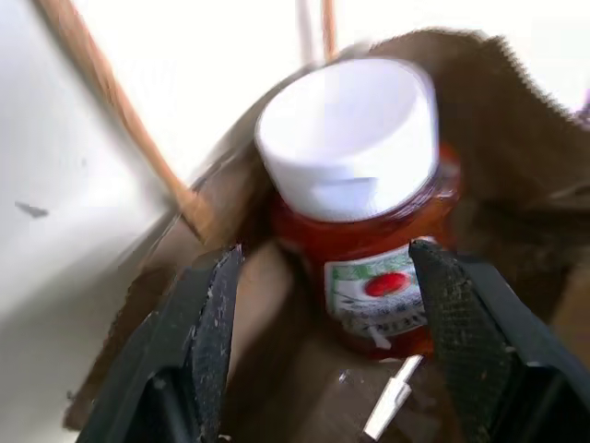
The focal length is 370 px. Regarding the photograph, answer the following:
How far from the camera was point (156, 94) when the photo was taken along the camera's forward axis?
0.100 m

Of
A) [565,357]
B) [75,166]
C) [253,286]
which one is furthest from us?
[253,286]

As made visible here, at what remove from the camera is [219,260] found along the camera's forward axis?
8.5 cm

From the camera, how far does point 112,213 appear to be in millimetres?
107

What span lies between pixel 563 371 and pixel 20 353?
0.441 ft

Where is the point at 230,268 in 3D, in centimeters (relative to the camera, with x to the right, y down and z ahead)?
(-1.5, 1.1, 9.0)

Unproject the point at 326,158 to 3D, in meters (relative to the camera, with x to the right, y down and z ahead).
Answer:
(0.009, -0.016, 0.093)

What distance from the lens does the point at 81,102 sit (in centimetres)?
9.0

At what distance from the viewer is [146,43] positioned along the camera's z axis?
0.304 ft

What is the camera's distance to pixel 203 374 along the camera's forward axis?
0.069 m

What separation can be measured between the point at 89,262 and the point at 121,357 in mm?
57

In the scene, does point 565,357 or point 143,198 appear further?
point 143,198

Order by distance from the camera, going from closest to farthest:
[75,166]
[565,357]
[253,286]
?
1. [565,357]
2. [75,166]
3. [253,286]

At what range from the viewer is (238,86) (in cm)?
11.5

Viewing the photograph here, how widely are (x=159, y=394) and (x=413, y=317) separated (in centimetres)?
9.3

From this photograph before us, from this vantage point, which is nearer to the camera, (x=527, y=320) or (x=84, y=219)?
(x=527, y=320)

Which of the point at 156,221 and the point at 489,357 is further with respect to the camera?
the point at 156,221

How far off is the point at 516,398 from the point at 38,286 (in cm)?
11.9

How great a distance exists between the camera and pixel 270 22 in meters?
0.113

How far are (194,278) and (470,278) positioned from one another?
0.190 ft

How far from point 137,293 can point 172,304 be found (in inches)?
1.61

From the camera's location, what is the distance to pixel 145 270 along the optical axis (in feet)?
0.346

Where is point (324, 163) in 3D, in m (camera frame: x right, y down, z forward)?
(0.009, -0.015, 0.093)
